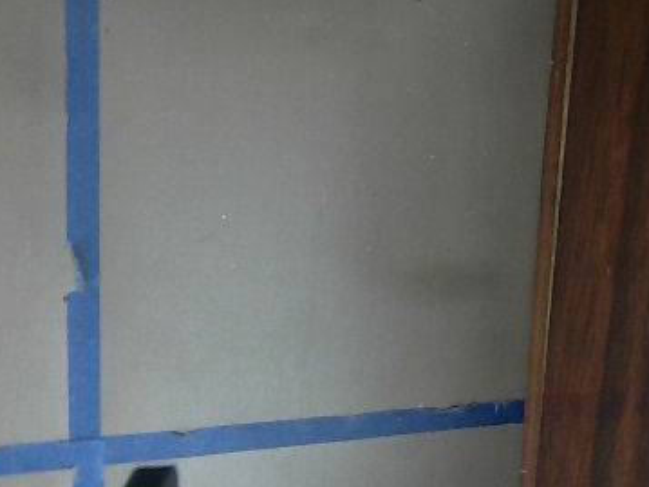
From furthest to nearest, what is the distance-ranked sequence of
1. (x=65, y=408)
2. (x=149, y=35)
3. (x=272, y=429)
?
(x=272, y=429) > (x=65, y=408) > (x=149, y=35)

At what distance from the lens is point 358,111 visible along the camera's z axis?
0.923 ft

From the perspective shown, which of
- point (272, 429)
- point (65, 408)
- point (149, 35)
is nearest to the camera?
point (149, 35)

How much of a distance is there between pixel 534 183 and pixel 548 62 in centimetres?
4.5

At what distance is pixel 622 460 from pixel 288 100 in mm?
156

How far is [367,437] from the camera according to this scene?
12.27 inches

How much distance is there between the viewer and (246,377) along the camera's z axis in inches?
11.60

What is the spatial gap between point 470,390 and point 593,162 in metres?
0.101

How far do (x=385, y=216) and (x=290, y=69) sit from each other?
0.061m

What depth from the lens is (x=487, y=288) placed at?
0.310 meters

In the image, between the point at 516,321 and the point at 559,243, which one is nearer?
the point at 559,243

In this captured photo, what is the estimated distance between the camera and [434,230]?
29.9cm

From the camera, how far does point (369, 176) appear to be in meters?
0.288

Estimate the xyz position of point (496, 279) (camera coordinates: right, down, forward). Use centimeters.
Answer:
(6.4, 1.3, 31.0)

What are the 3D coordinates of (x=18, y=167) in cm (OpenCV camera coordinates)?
(-9.3, -2.3, 25.9)

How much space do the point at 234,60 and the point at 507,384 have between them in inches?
6.27

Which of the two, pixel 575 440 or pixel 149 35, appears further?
pixel 575 440

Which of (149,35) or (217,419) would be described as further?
(217,419)

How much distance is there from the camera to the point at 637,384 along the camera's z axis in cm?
25.2

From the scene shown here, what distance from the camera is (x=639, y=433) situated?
0.829 feet

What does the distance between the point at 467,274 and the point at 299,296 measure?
0.063 metres

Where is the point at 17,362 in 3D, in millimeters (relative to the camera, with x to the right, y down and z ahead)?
(-96, 37, 274)

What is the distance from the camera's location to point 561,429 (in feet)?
0.975
